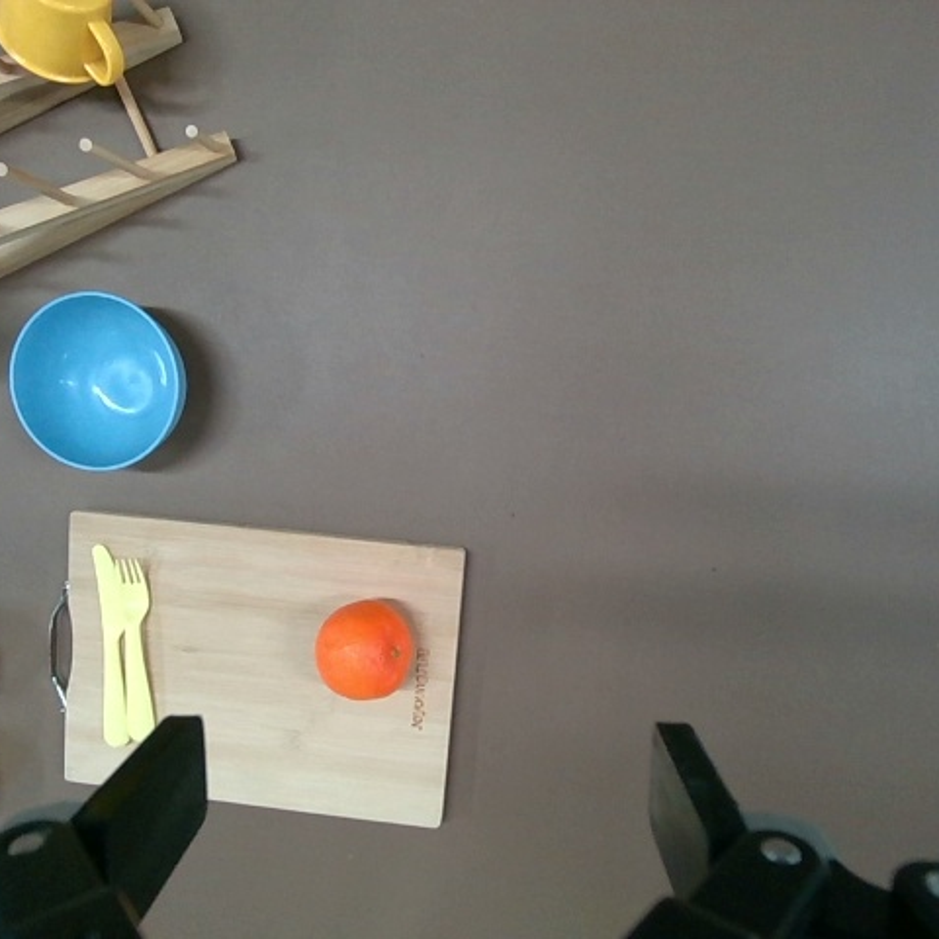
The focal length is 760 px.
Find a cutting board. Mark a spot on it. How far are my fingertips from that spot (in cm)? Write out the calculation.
Where the fingertips would meet: pixel (429, 764), depth: about 16.4 cm
Cutting board: pixel (243, 597), depth: about 62.3 cm
Ahead = object depth - fingertip depth = 62.3 - 16.4 = 45.9 cm
Right of the fingertips: about -18.2 cm
Down from the fingertips: about 3.6 cm
Straight-line distance = sqrt(ahead^2 + right^2 + down^2) = sqrt(45.9^2 + (-18.2)^2 + 3.6^2) = 49.5 cm
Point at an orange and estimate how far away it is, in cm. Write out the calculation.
Position in the image: (364, 646)
Opposite edges: (315, 649), (413, 649)
Apparent span = 413 - 315 = 98 px
Physical span: about 7.4 cm
Depth = focal length * physical span / apparent span = 760 * 7.4 / 98 = 57.4 cm
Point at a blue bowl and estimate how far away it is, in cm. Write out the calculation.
Position in the image: (94, 366)
Opposite edges: (31, 318), (159, 445)
Apparent span = sqrt((159 - 31)^2 + (445 - 318)^2) = 180 px
Physical span: about 13.2 cm
Depth = focal length * physical span / apparent span = 760 * 13.2 / 180 = 55.7 cm
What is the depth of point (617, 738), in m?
0.629
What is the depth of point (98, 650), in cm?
63.8
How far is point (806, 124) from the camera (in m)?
0.572
